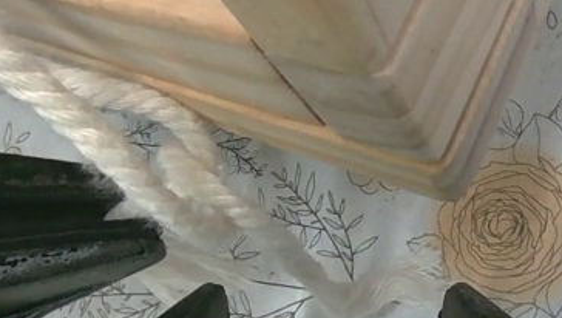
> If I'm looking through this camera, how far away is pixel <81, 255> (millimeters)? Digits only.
123
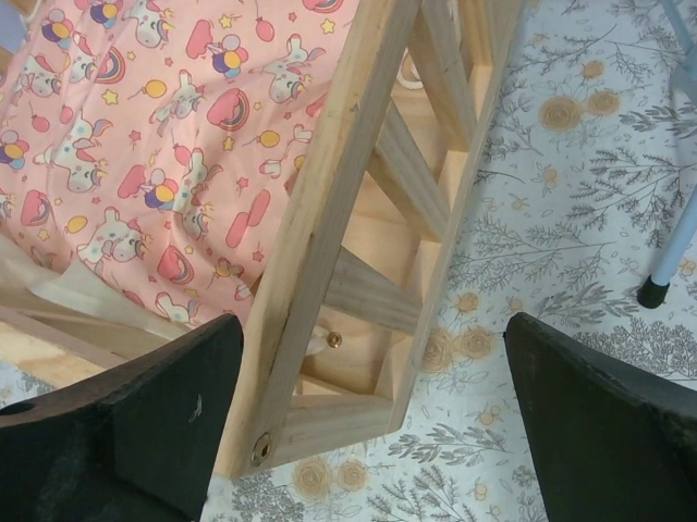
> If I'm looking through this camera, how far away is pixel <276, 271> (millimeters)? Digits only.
177
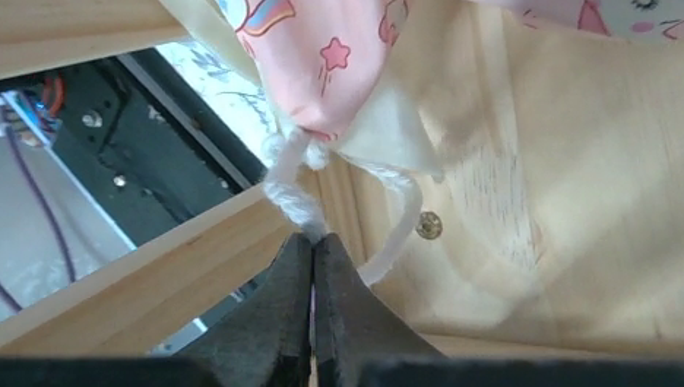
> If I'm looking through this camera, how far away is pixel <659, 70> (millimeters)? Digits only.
210
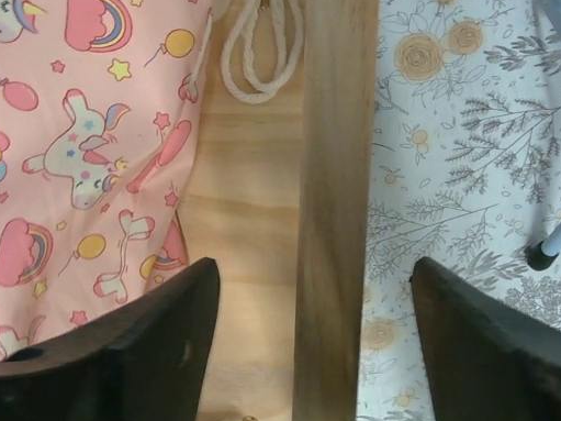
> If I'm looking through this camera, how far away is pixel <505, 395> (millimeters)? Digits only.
73
